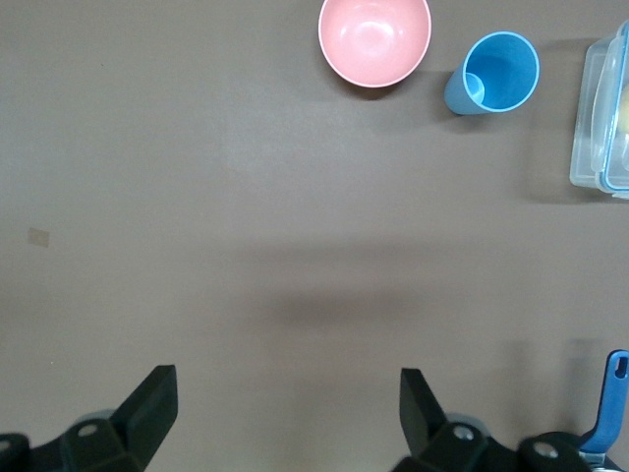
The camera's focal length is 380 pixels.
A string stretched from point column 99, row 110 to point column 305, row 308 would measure 39.8 centimeters.
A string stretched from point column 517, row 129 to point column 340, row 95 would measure 24.9 centimeters.
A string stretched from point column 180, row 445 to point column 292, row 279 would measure 32.7 centimeters.
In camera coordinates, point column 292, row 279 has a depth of 55.4 centimeters.
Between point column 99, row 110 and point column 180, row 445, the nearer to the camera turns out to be point column 99, row 110.
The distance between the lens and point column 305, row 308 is 56.1 centimeters.
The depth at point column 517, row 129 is 52.1 centimeters.
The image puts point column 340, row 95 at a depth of 51.5 centimeters.
